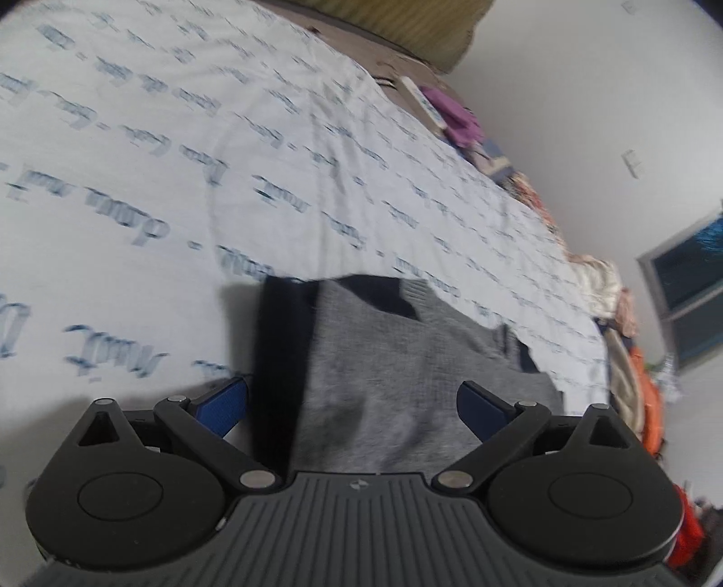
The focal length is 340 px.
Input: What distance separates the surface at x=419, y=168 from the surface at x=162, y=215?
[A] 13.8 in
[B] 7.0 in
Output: [A]
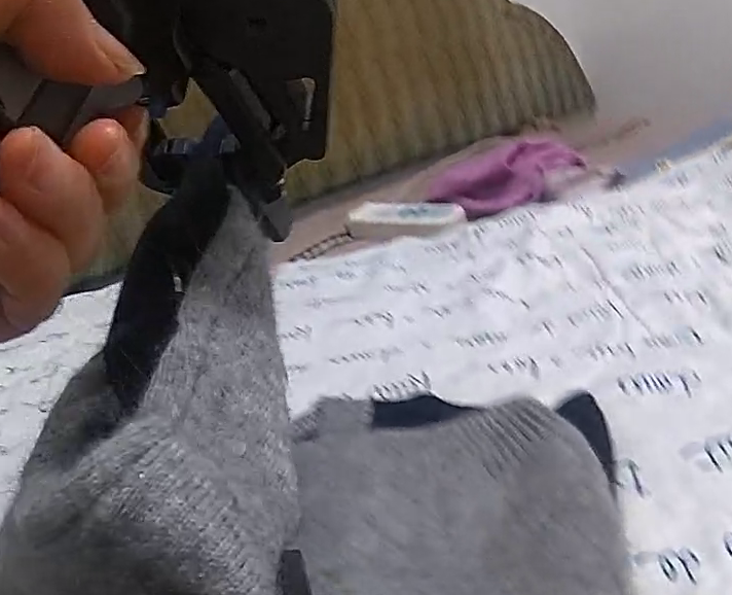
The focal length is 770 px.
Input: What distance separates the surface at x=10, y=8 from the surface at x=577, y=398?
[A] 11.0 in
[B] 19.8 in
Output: [A]
